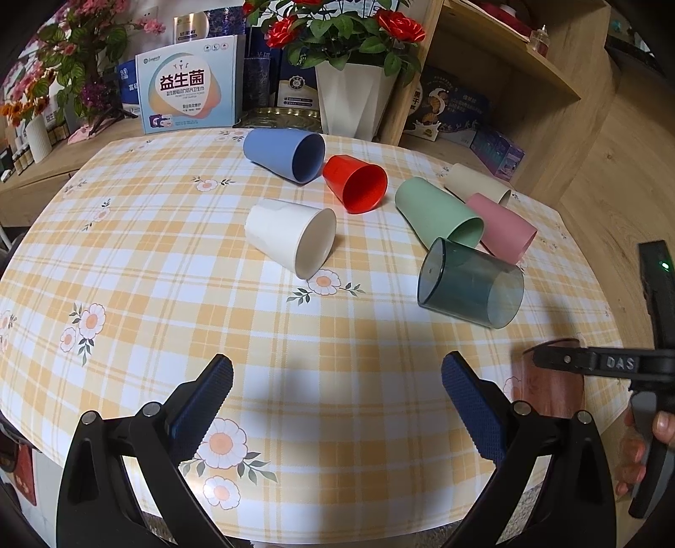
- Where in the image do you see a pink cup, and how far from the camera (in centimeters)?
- (x=502, y=226), 28.2 cm
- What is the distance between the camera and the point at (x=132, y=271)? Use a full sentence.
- The point at (x=132, y=271) has a depth from the camera of 20.4 cm.
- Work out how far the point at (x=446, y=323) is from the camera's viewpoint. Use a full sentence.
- Seen from the camera, the point at (x=446, y=323) lies at a depth of 23.6 cm.
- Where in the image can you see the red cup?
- (x=357, y=188)
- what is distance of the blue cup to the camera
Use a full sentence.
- In camera coordinates, the blue cup has a depth of 28.5 cm.
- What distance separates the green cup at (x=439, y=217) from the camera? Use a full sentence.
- The green cup at (x=439, y=217) is at a depth of 25.0 cm.
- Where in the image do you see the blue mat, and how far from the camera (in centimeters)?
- I can't answer that: there isn't a blue mat in the photo.
